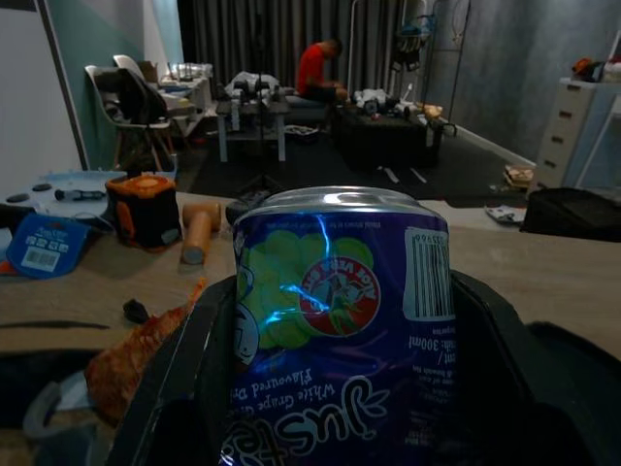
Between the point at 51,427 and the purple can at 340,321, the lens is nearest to the purple can at 340,321.
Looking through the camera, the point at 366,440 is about 0.079 meters away.
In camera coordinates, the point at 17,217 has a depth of 0.545 meters.
